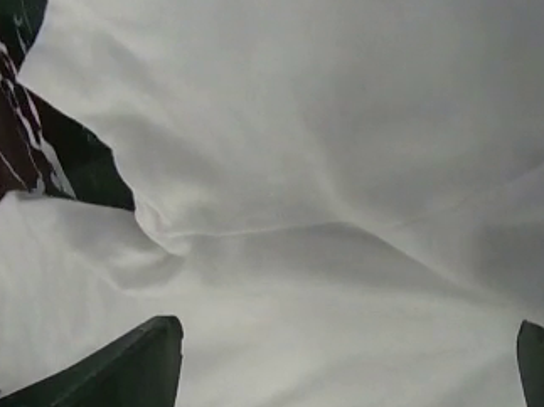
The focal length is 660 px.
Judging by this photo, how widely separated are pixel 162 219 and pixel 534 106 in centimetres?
13.1

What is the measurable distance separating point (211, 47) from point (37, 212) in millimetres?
154

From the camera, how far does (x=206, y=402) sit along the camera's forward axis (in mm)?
260

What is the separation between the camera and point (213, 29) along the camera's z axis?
0.181m

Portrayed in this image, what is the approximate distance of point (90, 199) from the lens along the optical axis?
0.289 meters

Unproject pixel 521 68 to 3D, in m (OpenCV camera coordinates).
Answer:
(0.047, -0.026, 0.121)

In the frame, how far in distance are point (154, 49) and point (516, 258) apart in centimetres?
12.2

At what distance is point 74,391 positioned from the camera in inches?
3.98

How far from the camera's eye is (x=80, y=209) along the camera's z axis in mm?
284

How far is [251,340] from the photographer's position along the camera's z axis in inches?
8.66

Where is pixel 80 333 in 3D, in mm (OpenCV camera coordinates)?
(-90, 62, 322)

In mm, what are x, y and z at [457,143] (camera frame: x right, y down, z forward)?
(39, -13, 137)

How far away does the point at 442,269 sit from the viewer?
150 millimetres

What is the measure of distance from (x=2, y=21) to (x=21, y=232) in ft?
0.312

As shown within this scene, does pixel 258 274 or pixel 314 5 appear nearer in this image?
pixel 314 5

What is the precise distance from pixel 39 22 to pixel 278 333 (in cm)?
14.7

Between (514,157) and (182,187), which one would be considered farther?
(182,187)

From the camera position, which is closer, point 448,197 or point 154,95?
point 448,197

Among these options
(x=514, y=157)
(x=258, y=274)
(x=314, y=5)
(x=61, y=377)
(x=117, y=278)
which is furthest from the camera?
(x=117, y=278)

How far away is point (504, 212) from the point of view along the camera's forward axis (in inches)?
5.24

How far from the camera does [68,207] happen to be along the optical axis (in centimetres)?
28.8

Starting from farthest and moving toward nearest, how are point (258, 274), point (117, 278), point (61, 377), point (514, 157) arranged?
point (117, 278) → point (258, 274) → point (514, 157) → point (61, 377)

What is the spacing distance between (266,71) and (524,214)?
0.247ft
